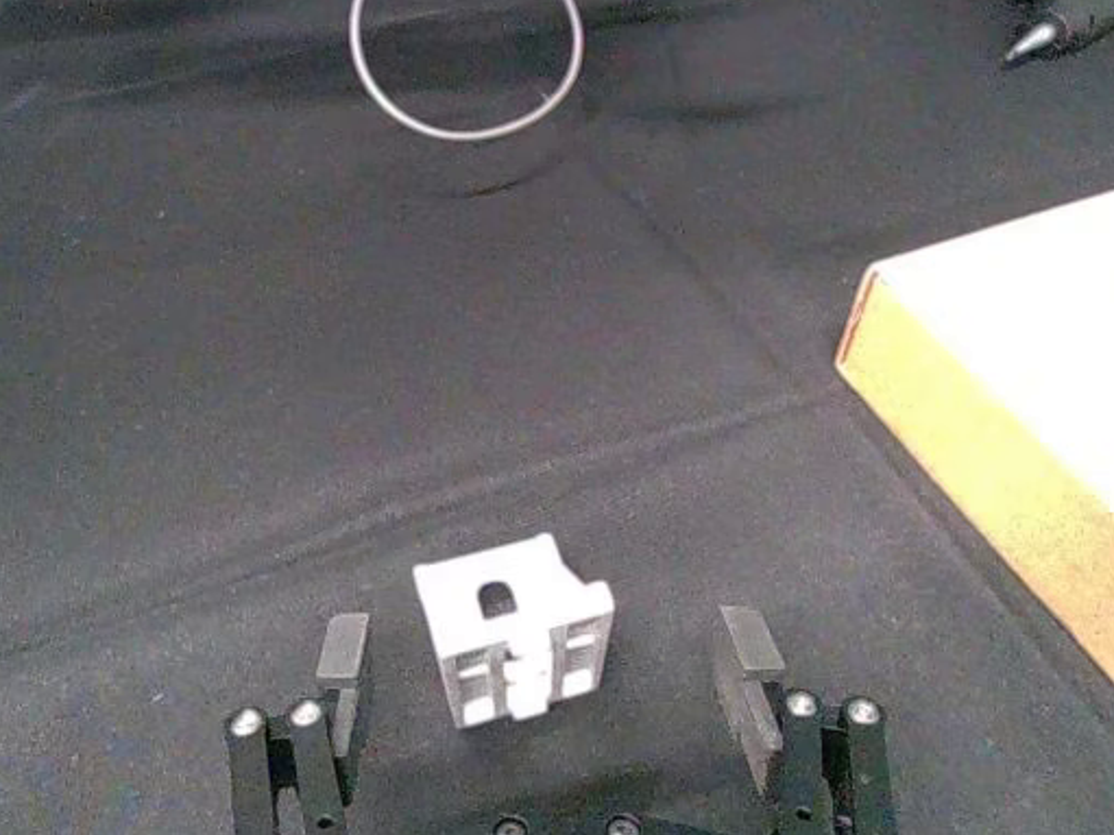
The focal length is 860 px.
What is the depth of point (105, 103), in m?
0.380
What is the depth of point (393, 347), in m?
0.271
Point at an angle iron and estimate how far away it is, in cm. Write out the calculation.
Position in the image: (515, 642)
Opposite edges: (434, 652), (614, 605)
Size in the image = sqrt((614 - 434)^2 + (652 - 605)^2) = 186 px
Physical size ≈ 3.6 cm
Depth = focal length * physical size / size in the image = 860 * 3.6 / 186 = 16.6 cm
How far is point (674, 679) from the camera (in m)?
0.196
